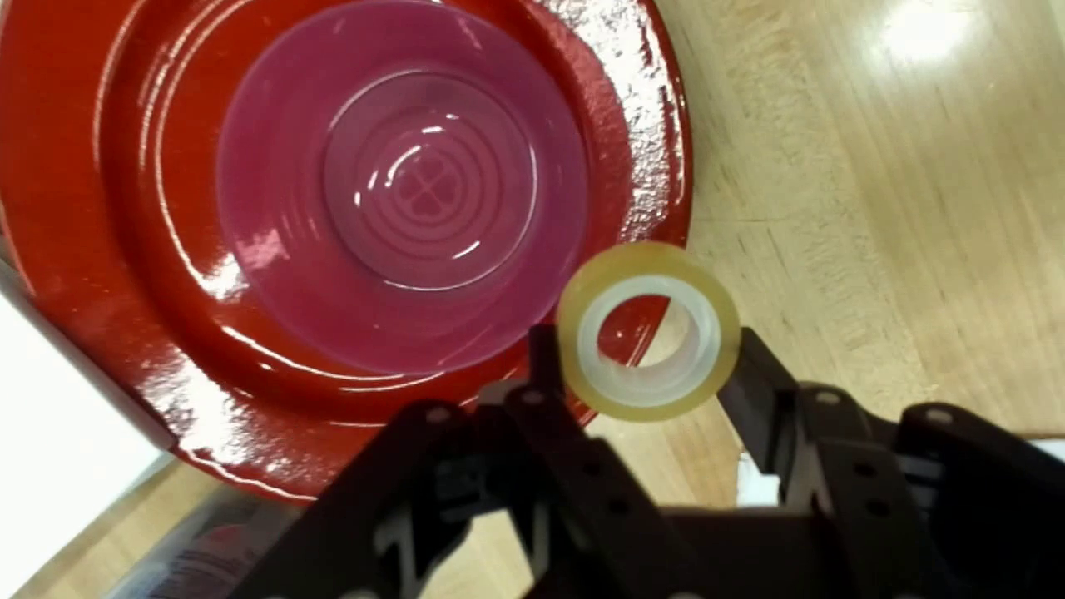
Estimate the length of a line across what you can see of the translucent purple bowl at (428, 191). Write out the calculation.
Physical size ≈ 14.8 cm
Opposite edges: (216, 188), (587, 188)
Apparent size = 587 - 216 = 371 px
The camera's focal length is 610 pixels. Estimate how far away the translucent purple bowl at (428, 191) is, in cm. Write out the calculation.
Depth = focal length × physical size / apparent size = 610 × 14.8 / 371 = 24.3 cm
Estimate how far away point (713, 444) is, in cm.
26.2
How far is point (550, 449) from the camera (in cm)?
10.0
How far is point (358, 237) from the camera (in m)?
0.244
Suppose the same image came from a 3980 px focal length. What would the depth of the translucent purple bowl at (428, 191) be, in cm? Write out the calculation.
Depth = focal length × physical size / apparent size = 3980 × 14.8 / 371 = 158.8 cm
